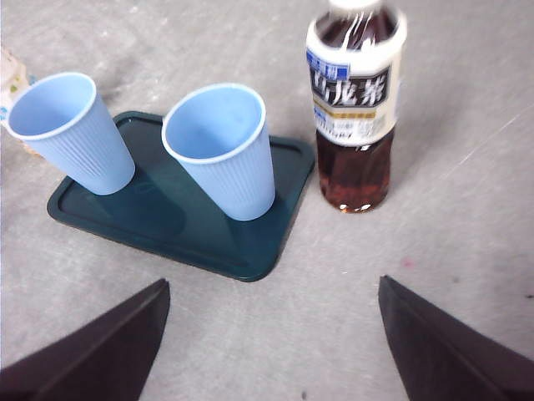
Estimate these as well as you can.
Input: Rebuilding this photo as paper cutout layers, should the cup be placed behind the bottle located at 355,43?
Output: yes
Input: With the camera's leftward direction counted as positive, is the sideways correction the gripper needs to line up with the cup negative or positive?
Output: positive
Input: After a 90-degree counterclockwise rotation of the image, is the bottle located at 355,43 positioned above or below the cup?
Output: above
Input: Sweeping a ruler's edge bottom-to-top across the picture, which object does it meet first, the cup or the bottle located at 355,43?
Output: the cup
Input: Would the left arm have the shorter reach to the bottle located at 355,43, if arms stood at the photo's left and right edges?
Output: no
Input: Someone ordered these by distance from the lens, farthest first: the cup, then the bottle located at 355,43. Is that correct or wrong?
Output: correct
